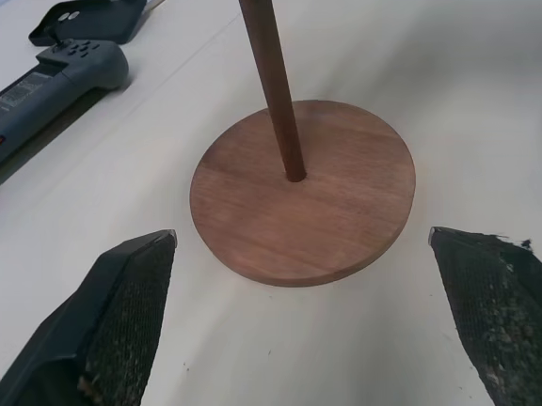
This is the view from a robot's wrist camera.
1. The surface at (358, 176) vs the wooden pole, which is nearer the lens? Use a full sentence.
Between the surface at (358, 176) and the wooden pole, the one that comes first in depth is the wooden pole.
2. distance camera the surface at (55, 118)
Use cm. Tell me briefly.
The surface at (55, 118) is at a depth of 33.8 cm.
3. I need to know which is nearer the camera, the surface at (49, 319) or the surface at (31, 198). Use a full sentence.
Looking at the surface at (49, 319) and the surface at (31, 198), what sits nearer the lens is the surface at (49, 319).
